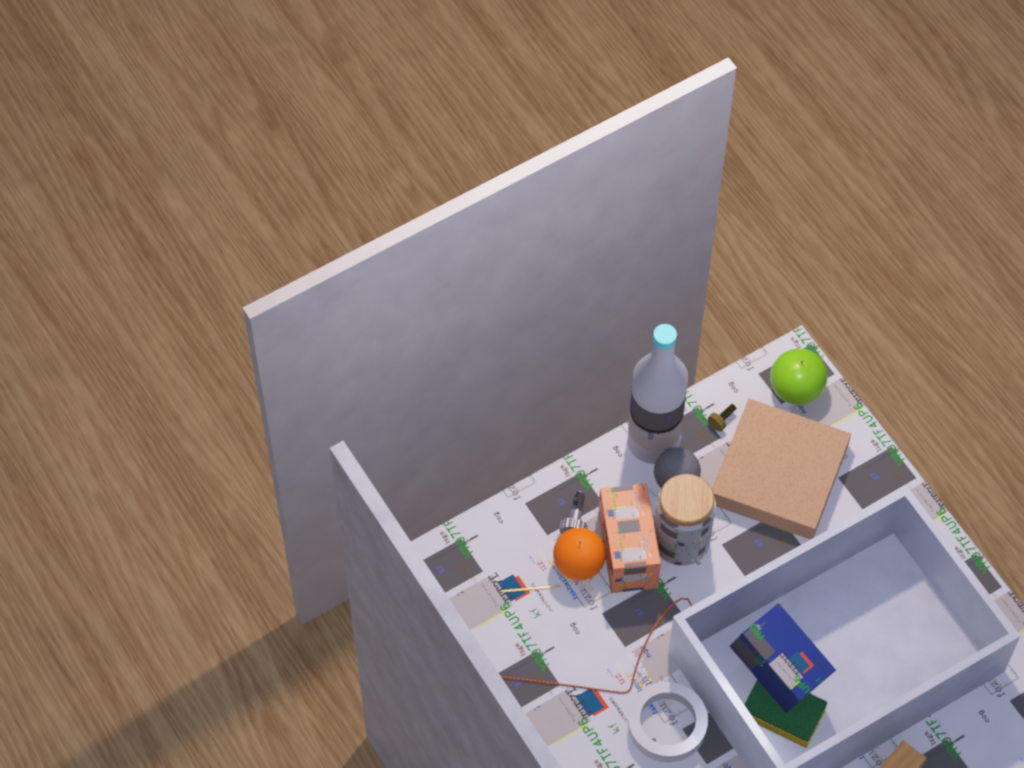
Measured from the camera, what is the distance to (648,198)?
3685mm

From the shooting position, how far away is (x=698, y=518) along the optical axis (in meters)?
3.424

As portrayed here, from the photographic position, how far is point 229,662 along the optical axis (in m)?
4.149

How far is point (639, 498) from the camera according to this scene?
3.501m

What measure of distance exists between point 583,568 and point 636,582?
79mm

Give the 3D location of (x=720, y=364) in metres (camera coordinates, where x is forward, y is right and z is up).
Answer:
(4.428, 0.364, 0.034)

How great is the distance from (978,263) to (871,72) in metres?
0.451

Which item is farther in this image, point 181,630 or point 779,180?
point 779,180

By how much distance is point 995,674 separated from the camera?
11.307 feet

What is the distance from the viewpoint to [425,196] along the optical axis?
181.05 inches

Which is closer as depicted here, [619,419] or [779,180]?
[619,419]

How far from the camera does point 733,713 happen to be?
3329 mm

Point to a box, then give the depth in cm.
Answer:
[782,657], 334.7 cm

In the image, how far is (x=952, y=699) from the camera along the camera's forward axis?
134.92 inches

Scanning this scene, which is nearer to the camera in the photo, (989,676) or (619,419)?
(989,676)

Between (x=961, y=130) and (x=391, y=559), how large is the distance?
1892 mm

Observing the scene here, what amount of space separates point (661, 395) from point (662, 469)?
0.144 meters

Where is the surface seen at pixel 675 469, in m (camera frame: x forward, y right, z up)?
(3.541, 0.229, -0.120)
